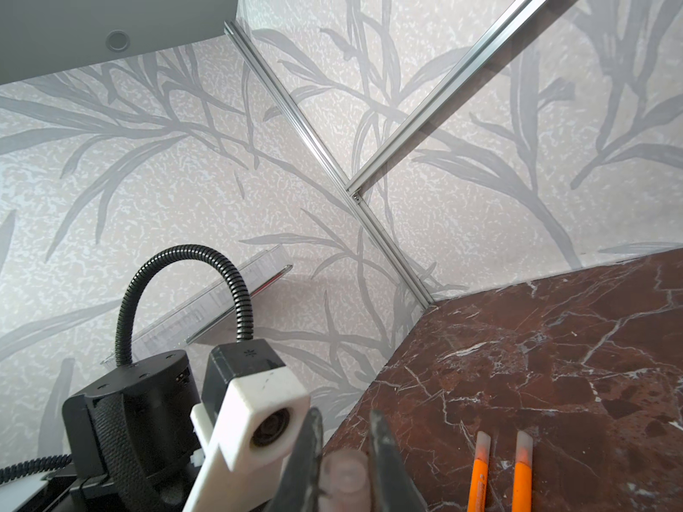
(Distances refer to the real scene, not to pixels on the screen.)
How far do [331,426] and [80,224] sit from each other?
2.187 feet

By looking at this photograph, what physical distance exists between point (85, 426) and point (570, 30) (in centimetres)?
65.1

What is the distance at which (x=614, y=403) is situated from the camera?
29.9 centimetres

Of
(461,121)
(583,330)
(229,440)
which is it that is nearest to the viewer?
(229,440)

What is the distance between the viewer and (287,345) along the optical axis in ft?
2.242

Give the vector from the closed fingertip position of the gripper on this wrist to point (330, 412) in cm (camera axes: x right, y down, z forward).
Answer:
(-2.5, 29.8, 58.9)

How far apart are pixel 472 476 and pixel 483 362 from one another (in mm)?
195

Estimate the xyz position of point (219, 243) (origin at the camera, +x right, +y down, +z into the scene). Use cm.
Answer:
(-28.7, -2.7, 67.4)

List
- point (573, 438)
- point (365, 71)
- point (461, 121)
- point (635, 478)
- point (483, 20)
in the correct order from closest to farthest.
point (635, 478) → point (573, 438) → point (483, 20) → point (461, 121) → point (365, 71)

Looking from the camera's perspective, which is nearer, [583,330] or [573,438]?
[573,438]

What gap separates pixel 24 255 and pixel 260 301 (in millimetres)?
428

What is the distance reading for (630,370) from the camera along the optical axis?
31.7 centimetres

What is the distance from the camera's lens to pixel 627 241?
18.70 inches

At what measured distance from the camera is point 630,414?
284mm

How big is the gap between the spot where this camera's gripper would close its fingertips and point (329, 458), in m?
0.024

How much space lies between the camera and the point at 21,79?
588mm

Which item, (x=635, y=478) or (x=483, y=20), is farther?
(x=483, y=20)

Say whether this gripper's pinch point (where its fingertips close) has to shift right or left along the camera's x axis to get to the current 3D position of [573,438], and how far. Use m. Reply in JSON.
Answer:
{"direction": "right", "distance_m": 0.243}

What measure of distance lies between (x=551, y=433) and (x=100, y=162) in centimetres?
87.9

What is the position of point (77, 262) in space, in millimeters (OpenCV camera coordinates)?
(-508, 11, 549)

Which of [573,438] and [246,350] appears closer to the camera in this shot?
[246,350]

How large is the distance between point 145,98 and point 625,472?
98.7 cm

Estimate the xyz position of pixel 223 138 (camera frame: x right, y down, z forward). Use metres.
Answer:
(-0.305, -0.285, 0.745)

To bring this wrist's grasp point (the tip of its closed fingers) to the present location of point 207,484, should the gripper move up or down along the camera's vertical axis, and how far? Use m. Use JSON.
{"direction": "down", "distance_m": 0.039}

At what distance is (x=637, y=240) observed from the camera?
46.5 centimetres

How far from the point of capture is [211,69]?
2.565ft

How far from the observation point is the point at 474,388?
0.448m
